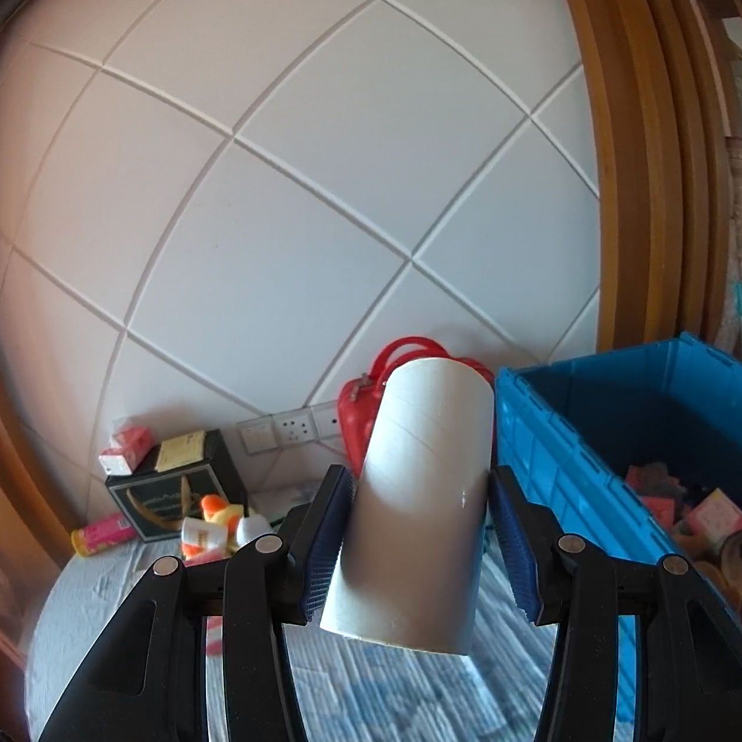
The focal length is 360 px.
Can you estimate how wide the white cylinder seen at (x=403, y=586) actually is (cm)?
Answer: 4.0 centimeters
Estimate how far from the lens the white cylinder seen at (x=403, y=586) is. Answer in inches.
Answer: 3.3 inches
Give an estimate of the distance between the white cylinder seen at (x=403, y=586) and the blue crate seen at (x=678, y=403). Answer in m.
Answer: 0.699 meters
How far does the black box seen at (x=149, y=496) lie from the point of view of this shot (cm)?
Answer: 54.9 centimeters
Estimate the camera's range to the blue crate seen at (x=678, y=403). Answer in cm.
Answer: 57.4 centimeters
